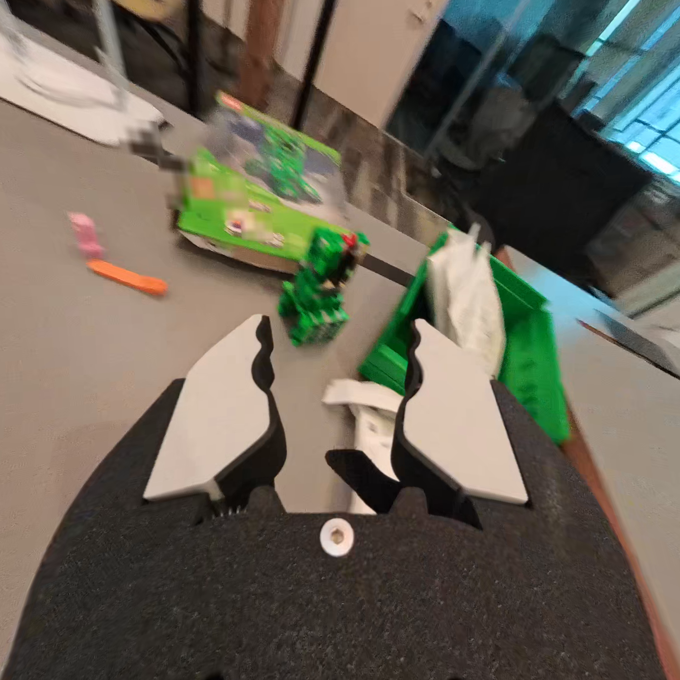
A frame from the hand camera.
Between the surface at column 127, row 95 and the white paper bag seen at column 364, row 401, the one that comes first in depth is the white paper bag seen at column 364, row 401.
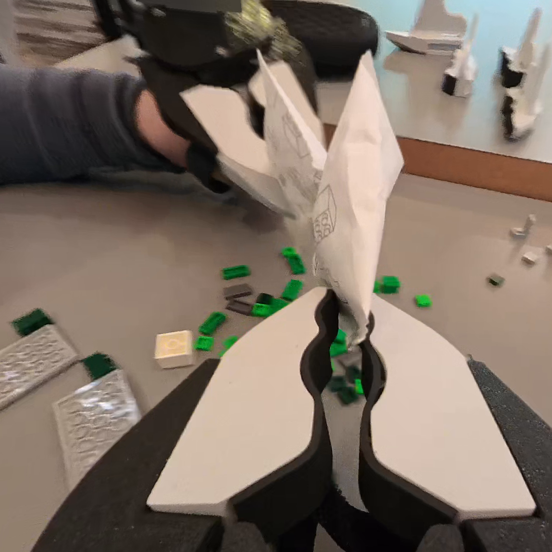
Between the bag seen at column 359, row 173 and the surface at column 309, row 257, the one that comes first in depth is the bag seen at column 359, row 173.
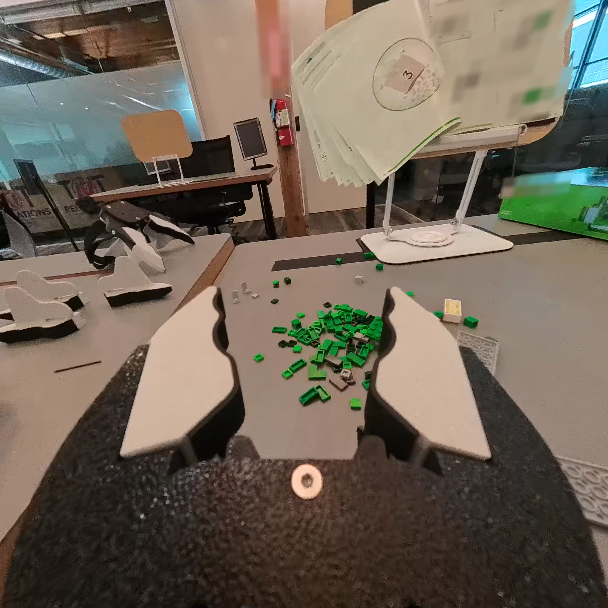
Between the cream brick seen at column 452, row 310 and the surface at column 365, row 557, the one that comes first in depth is the surface at column 365, row 557.
